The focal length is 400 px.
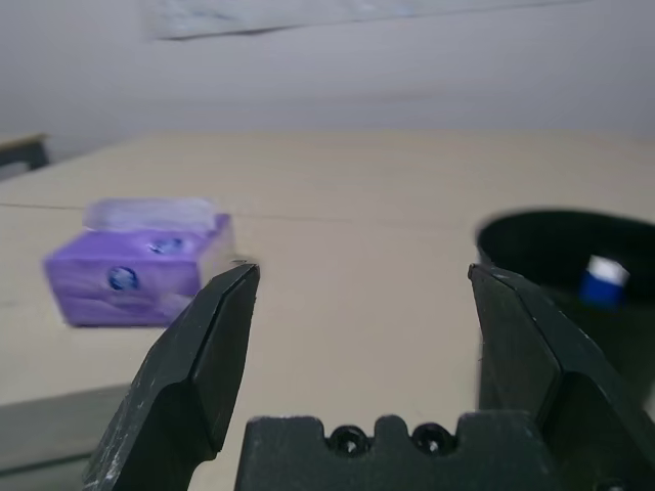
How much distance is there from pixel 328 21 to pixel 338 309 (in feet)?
3.433

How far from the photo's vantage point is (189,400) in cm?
7.8

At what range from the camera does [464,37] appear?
104.2 centimetres

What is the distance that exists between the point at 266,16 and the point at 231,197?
0.813m

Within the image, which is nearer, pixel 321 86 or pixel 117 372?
pixel 117 372

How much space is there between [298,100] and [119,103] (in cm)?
68.1

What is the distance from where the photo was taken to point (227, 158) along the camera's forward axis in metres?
0.869

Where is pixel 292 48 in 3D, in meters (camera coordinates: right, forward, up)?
(-0.086, 1.176, 0.591)

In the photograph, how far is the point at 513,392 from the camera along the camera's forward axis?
3.71 inches

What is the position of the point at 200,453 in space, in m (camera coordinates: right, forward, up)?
(-0.026, 0.087, -0.044)

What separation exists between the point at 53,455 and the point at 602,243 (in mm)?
287

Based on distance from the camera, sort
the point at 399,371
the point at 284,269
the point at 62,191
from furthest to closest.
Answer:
the point at 62,191, the point at 284,269, the point at 399,371

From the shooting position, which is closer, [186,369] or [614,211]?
[186,369]

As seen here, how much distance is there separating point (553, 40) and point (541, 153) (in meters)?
0.426

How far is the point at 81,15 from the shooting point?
132.9cm

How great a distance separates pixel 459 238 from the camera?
44.9 cm

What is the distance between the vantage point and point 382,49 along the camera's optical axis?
3.638ft

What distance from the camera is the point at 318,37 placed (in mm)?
1144

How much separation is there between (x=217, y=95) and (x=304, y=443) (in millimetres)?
1387

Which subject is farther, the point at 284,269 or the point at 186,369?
the point at 284,269

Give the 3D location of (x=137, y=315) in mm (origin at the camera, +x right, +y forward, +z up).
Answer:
(-146, 319, -53)

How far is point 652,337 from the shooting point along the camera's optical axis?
0.135 meters

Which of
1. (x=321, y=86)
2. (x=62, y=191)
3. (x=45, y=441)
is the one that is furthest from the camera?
(x=321, y=86)
